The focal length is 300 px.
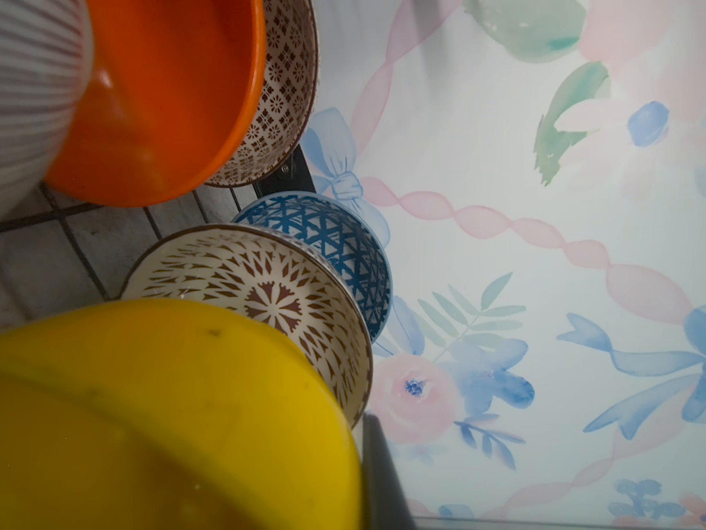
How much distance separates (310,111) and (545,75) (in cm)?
21.5

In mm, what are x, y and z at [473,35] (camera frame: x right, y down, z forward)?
(97, -174, 243)

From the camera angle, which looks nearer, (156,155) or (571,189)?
(156,155)

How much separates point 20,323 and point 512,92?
0.335 meters

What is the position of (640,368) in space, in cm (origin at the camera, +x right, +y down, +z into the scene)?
(30.2, 10.2, 32.0)

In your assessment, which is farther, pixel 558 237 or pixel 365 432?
pixel 558 237

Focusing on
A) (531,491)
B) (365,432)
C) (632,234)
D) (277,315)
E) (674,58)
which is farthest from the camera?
(531,491)

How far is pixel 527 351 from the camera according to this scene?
33.8cm

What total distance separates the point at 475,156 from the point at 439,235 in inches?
3.01

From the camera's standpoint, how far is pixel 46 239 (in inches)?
4.76

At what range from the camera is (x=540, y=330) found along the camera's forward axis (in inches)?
12.83

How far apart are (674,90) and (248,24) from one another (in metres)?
0.317

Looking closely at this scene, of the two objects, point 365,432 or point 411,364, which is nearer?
point 365,432

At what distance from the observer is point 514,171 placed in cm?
27.4

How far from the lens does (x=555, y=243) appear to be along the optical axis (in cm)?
29.0

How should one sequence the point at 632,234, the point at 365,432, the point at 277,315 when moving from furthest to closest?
the point at 632,234 > the point at 277,315 > the point at 365,432

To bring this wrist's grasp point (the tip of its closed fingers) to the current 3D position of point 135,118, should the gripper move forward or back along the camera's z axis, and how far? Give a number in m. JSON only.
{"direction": "forward", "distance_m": 0.024}

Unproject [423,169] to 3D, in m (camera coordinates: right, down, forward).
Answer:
(0.067, -0.086, 0.287)

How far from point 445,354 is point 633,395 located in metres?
0.202

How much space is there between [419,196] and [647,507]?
469mm

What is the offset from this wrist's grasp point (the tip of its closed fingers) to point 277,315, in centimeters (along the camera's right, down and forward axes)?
(-4.0, -2.4, 7.6)

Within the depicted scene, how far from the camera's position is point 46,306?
0.117m

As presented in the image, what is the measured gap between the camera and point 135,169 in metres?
0.112

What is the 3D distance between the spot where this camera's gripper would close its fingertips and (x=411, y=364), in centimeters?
29.6

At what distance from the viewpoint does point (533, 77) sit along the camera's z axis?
0.807ft

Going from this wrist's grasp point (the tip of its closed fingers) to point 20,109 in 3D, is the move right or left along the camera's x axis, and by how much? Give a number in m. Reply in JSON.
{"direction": "left", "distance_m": 0.051}

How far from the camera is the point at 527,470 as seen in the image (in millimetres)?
400
